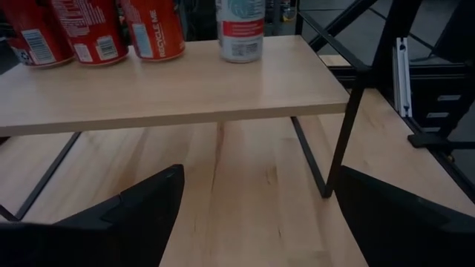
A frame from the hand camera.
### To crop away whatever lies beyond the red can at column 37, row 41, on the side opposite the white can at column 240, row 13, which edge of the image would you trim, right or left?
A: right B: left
B

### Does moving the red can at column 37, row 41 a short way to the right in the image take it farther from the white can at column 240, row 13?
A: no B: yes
A

